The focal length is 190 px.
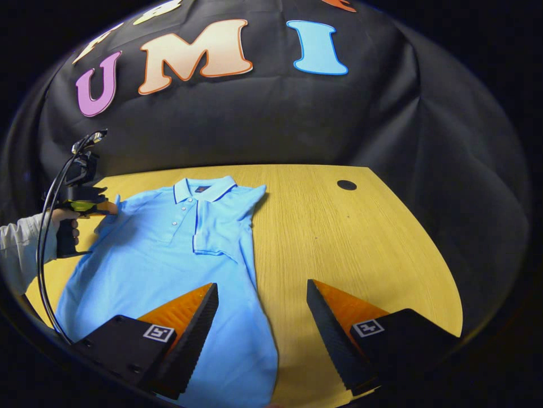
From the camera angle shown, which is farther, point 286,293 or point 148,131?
point 148,131

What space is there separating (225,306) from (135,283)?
151 mm

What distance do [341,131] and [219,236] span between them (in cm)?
51.1

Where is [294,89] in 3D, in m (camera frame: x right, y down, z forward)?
(0.070, -0.368, 0.413)

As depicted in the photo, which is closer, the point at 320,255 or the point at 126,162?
the point at 320,255

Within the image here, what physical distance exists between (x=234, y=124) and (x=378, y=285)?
1.764 ft

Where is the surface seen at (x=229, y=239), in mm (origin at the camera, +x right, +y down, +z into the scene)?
(-65, 63, 271)

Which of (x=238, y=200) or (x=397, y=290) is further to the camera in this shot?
(x=238, y=200)

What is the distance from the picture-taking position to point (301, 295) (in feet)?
0.662

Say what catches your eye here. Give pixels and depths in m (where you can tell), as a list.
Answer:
- shirt [154, 266]: 0.226 m
- cable [40, 250]

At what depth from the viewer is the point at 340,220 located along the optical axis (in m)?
0.326

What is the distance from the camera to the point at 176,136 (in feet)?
1.523

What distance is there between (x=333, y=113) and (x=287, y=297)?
55.2 cm

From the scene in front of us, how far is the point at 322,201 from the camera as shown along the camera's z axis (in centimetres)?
38.1

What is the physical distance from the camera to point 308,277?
22.6 cm

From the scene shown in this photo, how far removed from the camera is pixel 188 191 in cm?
40.8

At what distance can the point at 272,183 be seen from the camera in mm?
452

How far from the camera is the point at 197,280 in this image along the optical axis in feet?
0.709
